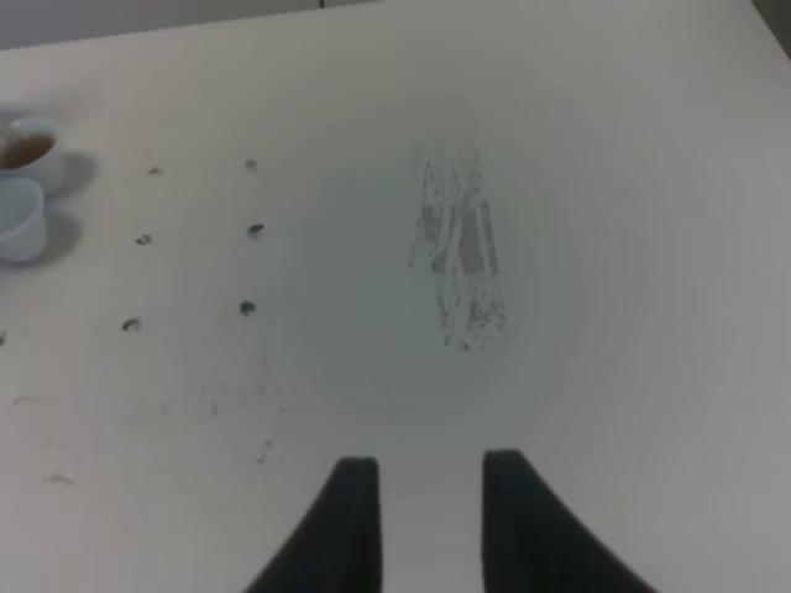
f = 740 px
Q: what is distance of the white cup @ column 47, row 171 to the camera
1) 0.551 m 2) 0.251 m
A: 1
